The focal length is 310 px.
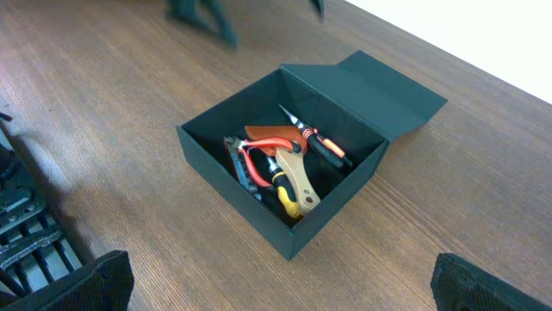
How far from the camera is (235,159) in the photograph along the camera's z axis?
43.4 centimetres

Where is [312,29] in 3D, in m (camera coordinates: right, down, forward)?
(0.080, -0.278, 0.685)

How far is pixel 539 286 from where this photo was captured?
0.37 metres

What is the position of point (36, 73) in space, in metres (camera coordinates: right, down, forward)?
(-0.426, -0.145, 0.557)

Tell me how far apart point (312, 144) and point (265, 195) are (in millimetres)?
99

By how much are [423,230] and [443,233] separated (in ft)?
0.09

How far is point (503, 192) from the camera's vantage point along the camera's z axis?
0.45 m

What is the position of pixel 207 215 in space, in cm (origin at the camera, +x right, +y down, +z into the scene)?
(-8.9, 7.7, 40.7)

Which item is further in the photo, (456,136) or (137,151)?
(456,136)

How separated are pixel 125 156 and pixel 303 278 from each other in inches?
11.94

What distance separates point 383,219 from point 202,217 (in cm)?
23.8

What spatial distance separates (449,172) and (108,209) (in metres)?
0.48

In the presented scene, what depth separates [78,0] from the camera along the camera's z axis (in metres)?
0.71

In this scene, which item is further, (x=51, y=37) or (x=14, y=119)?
(x=51, y=37)

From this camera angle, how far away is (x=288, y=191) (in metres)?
0.40

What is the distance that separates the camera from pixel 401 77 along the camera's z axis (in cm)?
59.6

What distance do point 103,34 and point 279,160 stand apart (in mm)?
489

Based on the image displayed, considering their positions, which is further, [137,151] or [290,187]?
[137,151]

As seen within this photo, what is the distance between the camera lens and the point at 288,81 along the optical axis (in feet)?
1.55

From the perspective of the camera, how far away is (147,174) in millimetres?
440

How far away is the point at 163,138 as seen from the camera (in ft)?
1.58

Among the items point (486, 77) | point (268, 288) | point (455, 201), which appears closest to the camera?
point (268, 288)

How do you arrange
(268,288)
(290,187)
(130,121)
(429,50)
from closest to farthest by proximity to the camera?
(268,288)
(290,187)
(130,121)
(429,50)
